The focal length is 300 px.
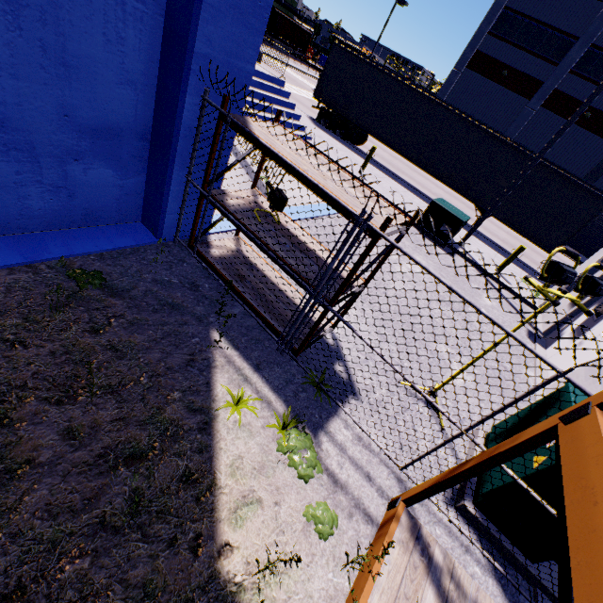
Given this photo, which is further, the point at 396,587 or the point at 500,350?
the point at 500,350

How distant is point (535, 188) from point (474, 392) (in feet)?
41.0

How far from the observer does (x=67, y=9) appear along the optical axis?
272 cm

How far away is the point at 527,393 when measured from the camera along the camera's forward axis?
2.51m

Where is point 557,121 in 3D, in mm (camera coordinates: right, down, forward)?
(22974, -16205, 27078)

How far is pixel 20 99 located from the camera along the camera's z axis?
2893 mm

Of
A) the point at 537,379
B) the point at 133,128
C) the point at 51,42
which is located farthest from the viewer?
the point at 537,379

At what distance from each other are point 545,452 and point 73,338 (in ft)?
16.5

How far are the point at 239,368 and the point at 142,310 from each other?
1394mm

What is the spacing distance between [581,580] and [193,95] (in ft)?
16.0

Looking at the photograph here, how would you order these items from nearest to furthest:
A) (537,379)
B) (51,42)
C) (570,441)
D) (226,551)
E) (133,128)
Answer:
(570,441) → (226,551) → (51,42) → (133,128) → (537,379)

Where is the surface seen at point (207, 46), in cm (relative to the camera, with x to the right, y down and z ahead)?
(-102, -279, 329)

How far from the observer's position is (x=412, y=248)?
9641 mm

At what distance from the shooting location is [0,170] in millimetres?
3141

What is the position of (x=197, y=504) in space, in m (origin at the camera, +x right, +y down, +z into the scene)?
(-0.89, 1.73, 2.57)

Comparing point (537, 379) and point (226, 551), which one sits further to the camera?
point (537, 379)

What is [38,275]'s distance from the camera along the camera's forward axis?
11.3 ft

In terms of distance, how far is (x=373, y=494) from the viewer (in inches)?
130

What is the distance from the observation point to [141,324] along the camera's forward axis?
11.7 feet

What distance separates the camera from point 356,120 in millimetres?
16812

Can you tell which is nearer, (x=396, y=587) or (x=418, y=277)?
(x=396, y=587)

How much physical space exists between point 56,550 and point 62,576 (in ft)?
0.53

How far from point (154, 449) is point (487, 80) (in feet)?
130
